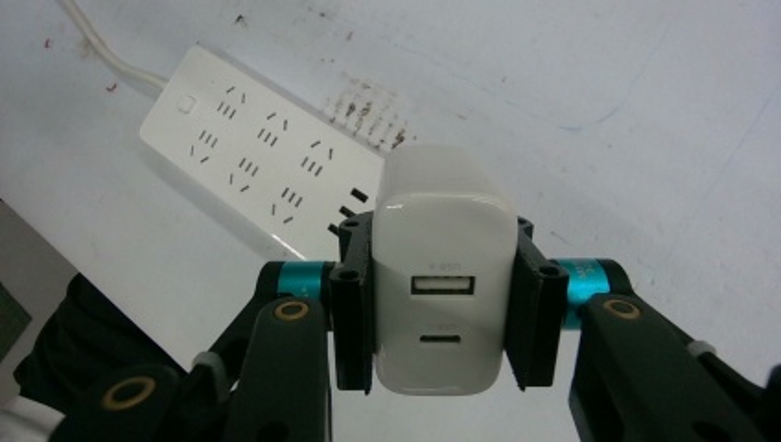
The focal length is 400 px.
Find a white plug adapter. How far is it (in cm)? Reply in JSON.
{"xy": [446, 221], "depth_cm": 8.3}
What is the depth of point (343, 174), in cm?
26.7
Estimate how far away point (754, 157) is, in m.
0.240
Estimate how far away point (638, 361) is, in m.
0.059
